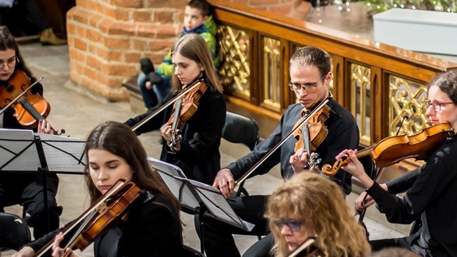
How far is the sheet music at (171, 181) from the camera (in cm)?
754.0
